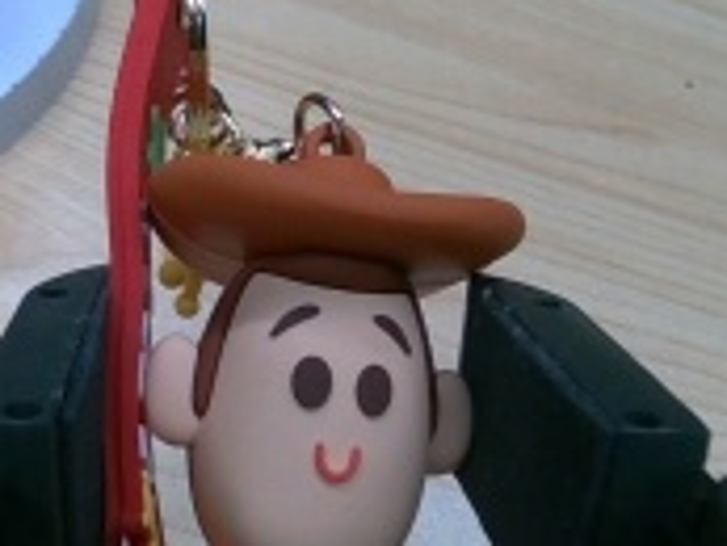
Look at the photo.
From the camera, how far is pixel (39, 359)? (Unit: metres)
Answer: About 0.078 metres.
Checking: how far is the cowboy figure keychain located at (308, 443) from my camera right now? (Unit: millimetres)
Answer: Its depth is about 75 millimetres.
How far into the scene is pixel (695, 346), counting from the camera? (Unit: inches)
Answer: I'd estimate 8.4 inches.
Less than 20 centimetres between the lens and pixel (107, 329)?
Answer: yes
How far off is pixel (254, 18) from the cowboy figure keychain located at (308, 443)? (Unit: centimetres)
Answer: I'd say 19.0 centimetres.
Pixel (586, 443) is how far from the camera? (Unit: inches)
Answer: The depth is 3.1 inches.
